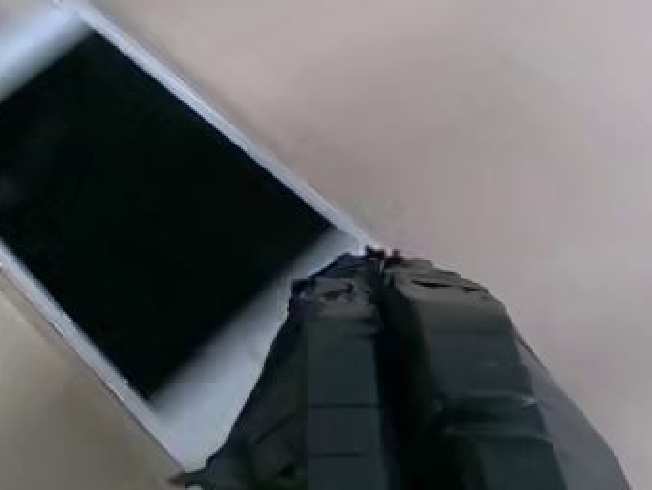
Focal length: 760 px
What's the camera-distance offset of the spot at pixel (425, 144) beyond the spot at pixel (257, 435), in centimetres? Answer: 10.2 cm
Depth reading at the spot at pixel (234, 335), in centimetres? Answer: 15.0 cm
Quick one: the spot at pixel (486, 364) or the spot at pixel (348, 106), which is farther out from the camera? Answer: the spot at pixel (348, 106)
